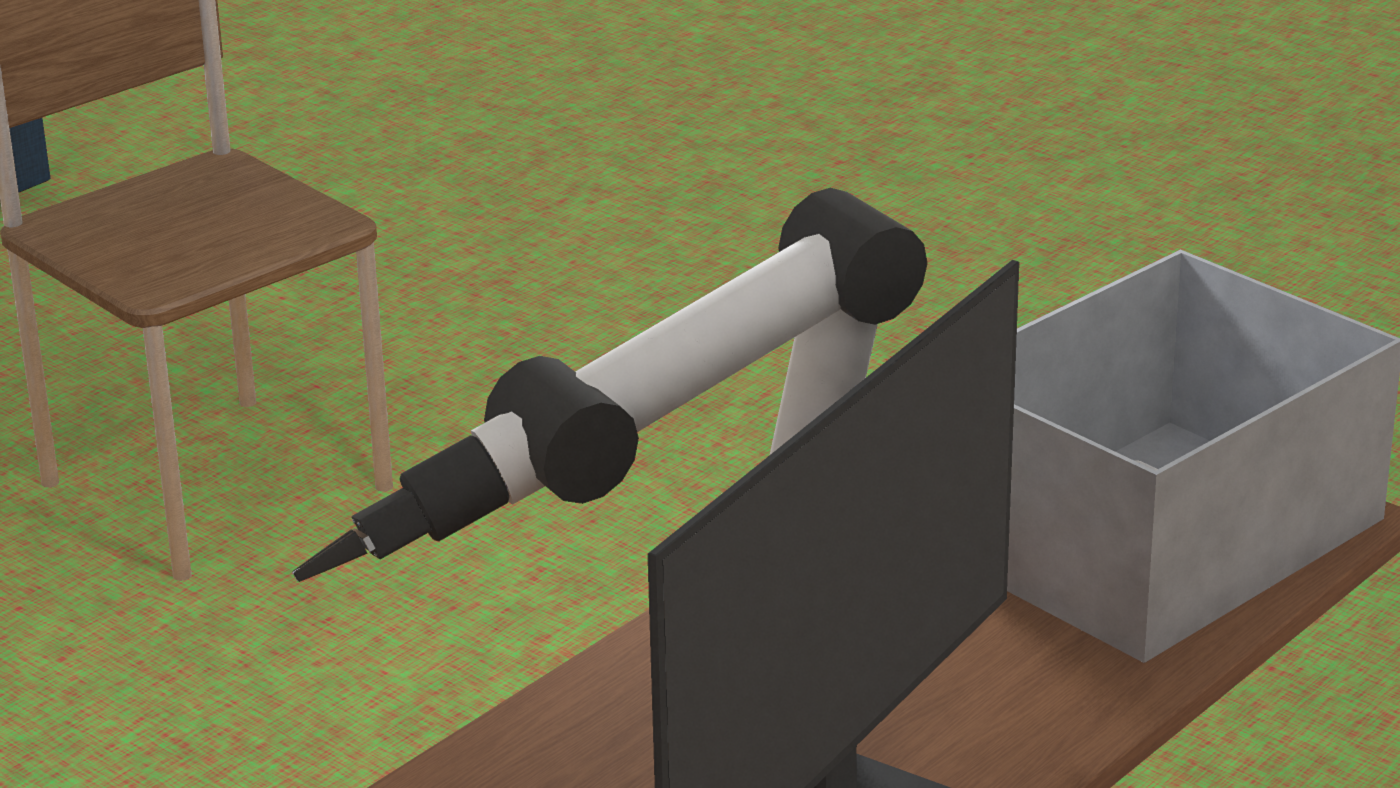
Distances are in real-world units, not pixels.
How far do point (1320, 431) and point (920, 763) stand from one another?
57.7 cm

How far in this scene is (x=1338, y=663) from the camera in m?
4.278

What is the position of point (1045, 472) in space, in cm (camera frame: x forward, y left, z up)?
(303.2, -35.0, -7.9)

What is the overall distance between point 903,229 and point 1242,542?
1.883 ft

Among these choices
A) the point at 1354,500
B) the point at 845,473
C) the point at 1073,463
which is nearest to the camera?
the point at 845,473

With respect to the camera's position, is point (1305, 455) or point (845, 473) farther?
point (1305, 455)

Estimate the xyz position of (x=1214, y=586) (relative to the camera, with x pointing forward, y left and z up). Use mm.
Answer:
(3061, -525, -197)

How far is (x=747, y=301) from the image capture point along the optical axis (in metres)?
2.705

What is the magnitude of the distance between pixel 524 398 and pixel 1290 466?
2.934 ft

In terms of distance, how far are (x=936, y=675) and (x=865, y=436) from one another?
0.496 meters

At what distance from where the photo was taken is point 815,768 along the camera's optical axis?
8.766 ft

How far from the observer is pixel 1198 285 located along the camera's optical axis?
3332 mm

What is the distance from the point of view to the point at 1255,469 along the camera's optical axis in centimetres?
303.5

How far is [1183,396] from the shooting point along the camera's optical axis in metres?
3.409

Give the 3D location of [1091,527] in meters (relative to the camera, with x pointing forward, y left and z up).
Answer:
(3.009, -0.393, -0.134)

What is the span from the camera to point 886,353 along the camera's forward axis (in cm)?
511.9

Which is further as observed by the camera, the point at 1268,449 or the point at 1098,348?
the point at 1098,348

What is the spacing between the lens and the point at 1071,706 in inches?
116.35

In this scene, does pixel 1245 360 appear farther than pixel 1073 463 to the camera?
Yes

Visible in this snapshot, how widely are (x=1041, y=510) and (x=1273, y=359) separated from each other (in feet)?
1.296

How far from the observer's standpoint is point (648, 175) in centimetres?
576.8

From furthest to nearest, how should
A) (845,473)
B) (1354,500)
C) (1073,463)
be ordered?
(1354,500) → (1073,463) → (845,473)

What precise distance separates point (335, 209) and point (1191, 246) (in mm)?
1694
